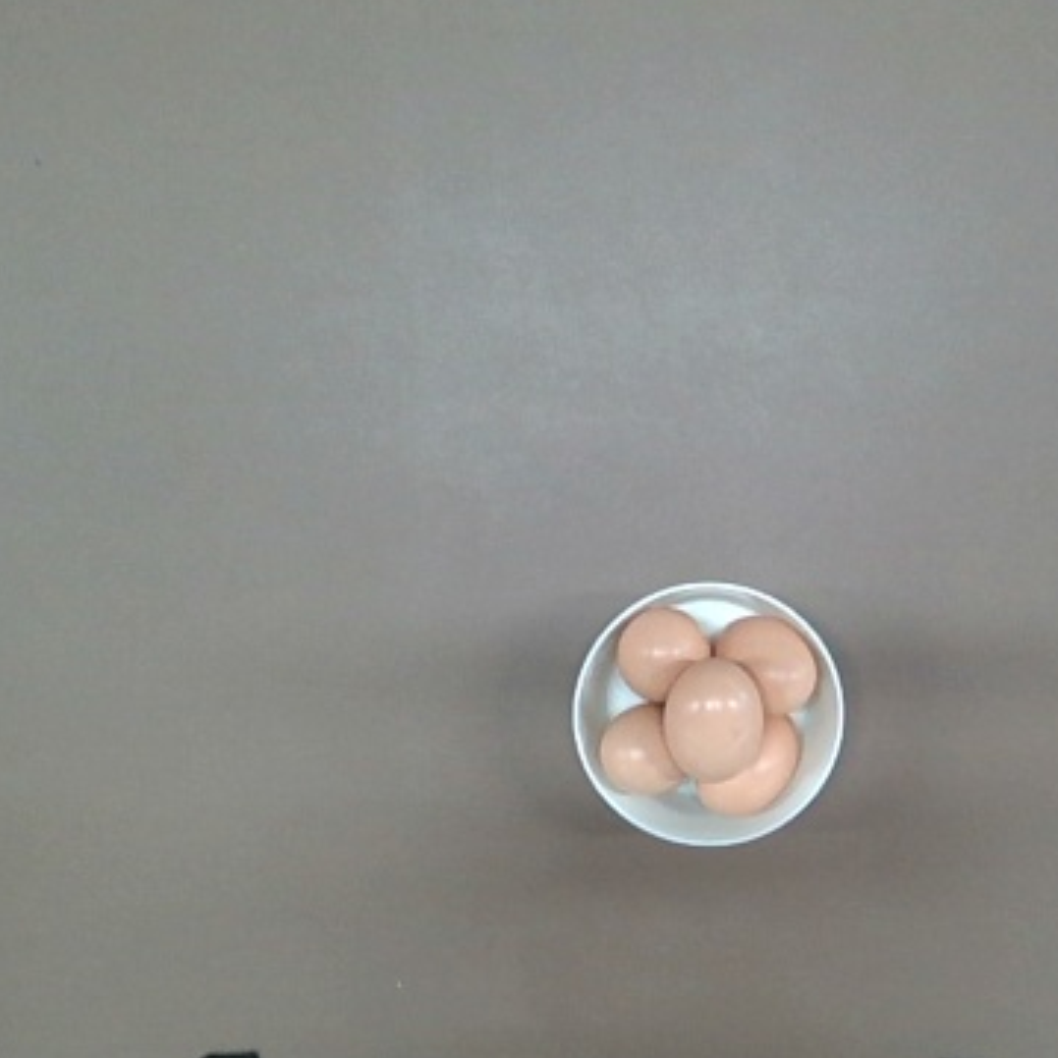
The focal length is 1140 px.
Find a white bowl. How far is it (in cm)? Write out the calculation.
Pixel: (673, 814)
Endpoints: (573, 714), (841, 714)
Size in the image = 841 - 573 = 268 px
Actual size ≈ 12.0 cm
Distance = focal length × actual size / size in the image = 1140 × 12.0 / 268 = 51.0 cm
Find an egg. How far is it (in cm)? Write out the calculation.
Pixel: (714, 708)
Endpoints: (700, 665), (728, 776)
Size in the image = √((728 - 700)² + (776 - 665)²) = 114 px
Actual size ≈ 5.0 cm
Distance = focal length × actual size / size in the image = 1140 × 5.0 / 114 = 50.0 cm
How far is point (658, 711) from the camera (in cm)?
51.2
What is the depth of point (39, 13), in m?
0.494
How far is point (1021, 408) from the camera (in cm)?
52.7
